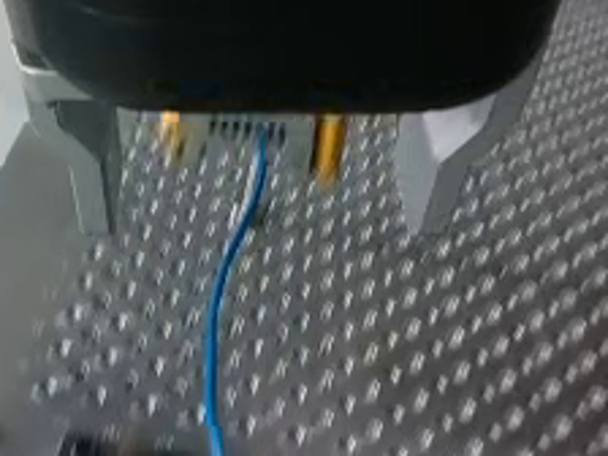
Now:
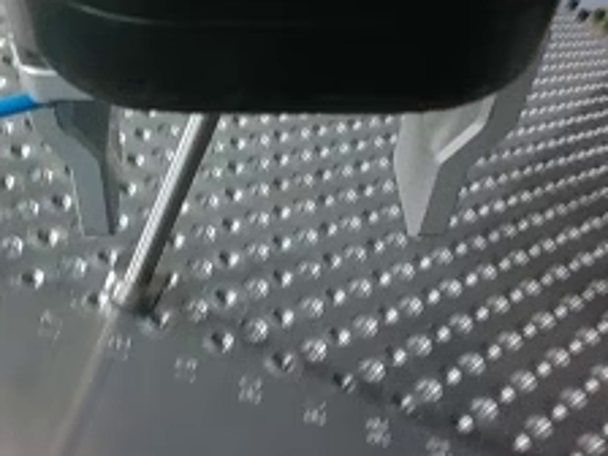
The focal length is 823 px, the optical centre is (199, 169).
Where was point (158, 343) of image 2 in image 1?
out of view
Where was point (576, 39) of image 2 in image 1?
out of view
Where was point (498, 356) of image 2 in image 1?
out of view
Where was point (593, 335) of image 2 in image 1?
out of view
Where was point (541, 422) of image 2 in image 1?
out of view
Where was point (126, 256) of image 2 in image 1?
out of view
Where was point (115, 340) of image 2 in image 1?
out of view
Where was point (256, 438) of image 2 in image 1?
out of view
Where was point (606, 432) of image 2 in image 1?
out of view
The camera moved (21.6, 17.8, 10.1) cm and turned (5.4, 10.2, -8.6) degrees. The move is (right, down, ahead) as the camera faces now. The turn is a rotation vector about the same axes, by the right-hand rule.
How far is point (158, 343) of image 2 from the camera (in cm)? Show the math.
Same point in image 1: out of view, so can't triangulate
Estimated depth ≈ 24.0 cm
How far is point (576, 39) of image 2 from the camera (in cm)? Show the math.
Same point in image 1: out of view, so can't triangulate
Estimated depth ≈ 70.8 cm
